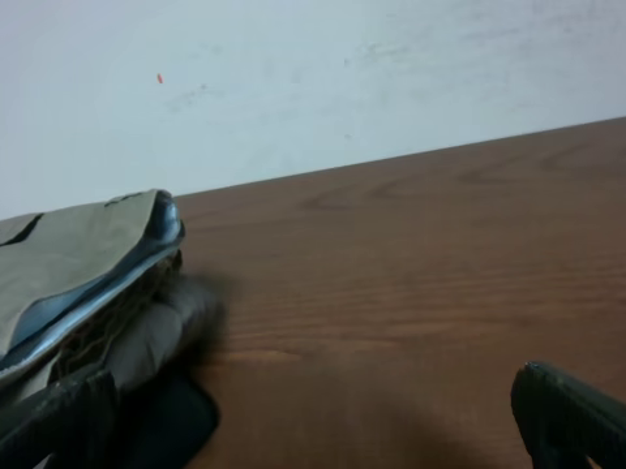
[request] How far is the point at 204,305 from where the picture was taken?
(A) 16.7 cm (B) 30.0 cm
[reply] (B)
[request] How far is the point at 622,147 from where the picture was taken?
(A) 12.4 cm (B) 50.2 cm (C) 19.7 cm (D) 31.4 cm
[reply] (B)
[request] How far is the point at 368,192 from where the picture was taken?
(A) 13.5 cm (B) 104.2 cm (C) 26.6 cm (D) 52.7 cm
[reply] (D)
